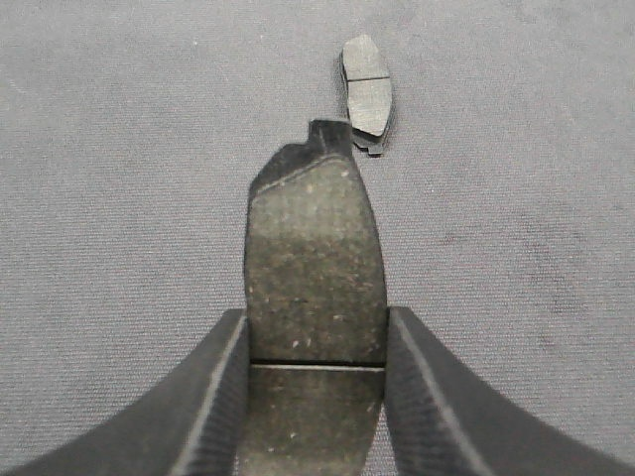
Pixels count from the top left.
Give me the depth of the spot at pixel (307, 144). Give it in millimeters.
Answer:
129
depth from camera for the spot at pixel (564, 134)
Give it in millimeters.
Answer:
366
Which is farther away in this picture, the spot at pixel (171, 325) or the spot at pixel (417, 435)?
Answer:
spot at pixel (171, 325)
is the spot at pixel (59, 81) further away than 240 mm from cam
Return a boolean.
Answer:
true
Guess how far the spot at pixel (297, 78) is from the lens. Give it in millimeters.
Answer:
389
Along the viewing direction, how far away is the spot at pixel (478, 345), in millimeters?
Answer:
299
